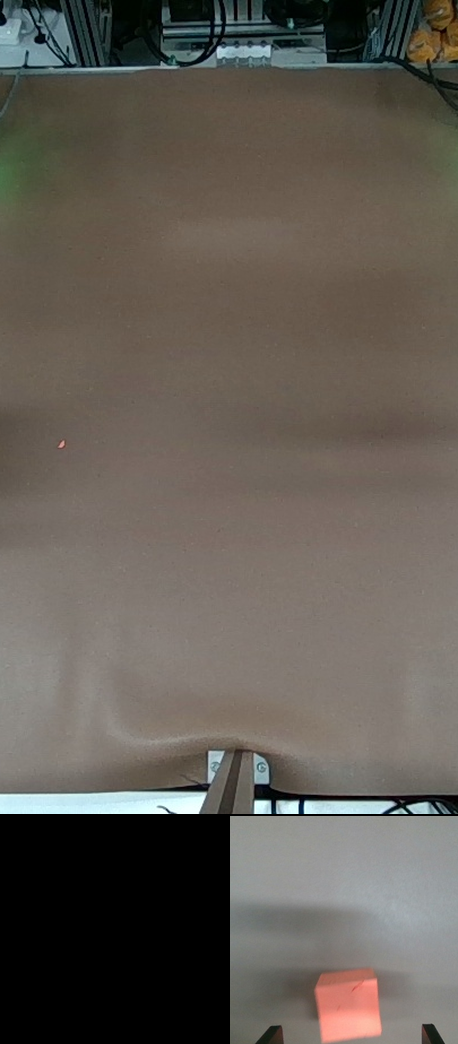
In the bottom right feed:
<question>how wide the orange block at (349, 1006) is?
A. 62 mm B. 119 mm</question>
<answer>A</answer>
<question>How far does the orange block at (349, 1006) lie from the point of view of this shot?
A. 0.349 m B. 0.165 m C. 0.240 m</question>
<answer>C</answer>
